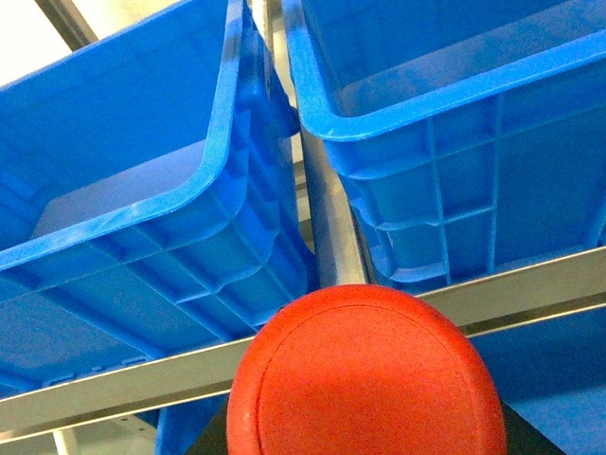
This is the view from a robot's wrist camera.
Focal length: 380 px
depth at the surface at [240, 273]:
9.3 inches
closer to camera (the surface at [115, 201] vs the surface at [406, 91]):
the surface at [406, 91]
camera range to the surface at [296, 264]:
10.9 inches
the surface at [30, 373] depth:
12.7 inches
the surface at [161, 122] z distance from camera:
19.2 inches
